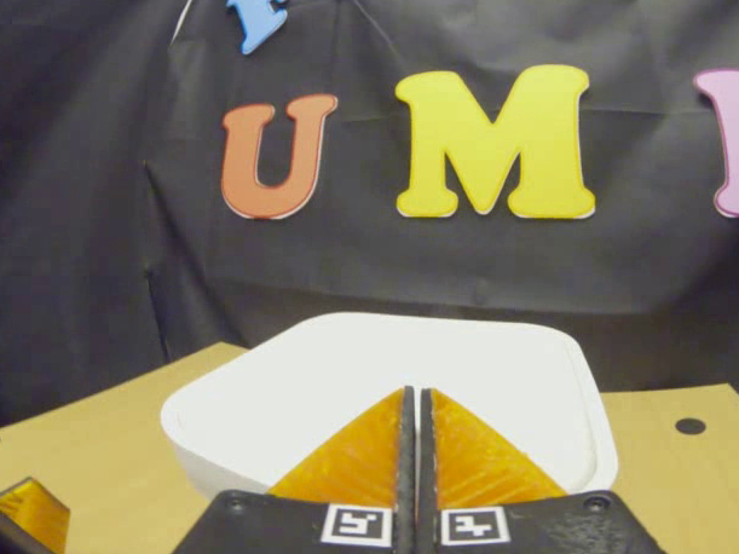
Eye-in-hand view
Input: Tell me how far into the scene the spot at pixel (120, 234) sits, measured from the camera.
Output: 890 millimeters
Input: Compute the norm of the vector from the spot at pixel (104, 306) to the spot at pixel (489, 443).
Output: 1072 millimeters
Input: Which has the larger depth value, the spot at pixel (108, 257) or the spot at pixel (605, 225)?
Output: The spot at pixel (108, 257)
